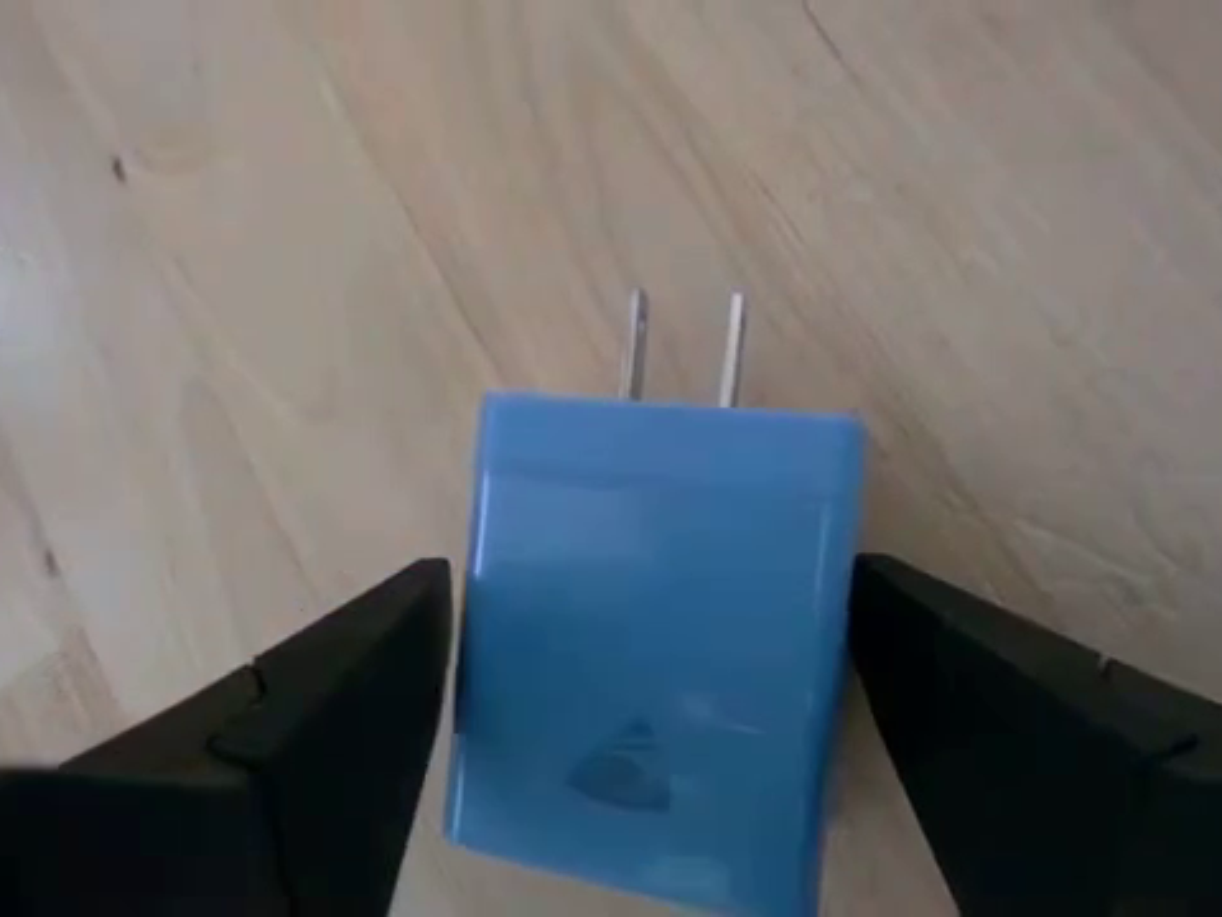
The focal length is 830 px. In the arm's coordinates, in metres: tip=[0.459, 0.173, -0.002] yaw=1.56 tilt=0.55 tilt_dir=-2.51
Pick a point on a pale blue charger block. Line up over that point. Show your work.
Pale blue charger block: at (653, 638)
Where the gripper would land: (665, 593)
Offset right in the picture ≈ 0.003 m
Offset up in the picture ≈ -0.003 m
Picture right, in the arm's axes = (cos(yaw), sin(yaw)) = (cos(1.56), sin(1.56)) = (0.011, 1.000)
Picture up, in the arm's axes = (-sin(yaw), cos(yaw)) = (-1.000, 0.011)
Move = offset right * picture right + offset up * picture up = 0.003 * (0.011, 1.000) + (-0.003) * (-1.000, 0.011) = (0.003, 0.003) m
New position = tip + move = (0.459, 0.173) + (0.003, 0.003) = (0.462, 0.176) m
Distance to move = sqrt(0.003^2 + 0.003^2) = 0.004 m
Lined up already (within 0.02 m)? 0.004 < 0.02, so yes
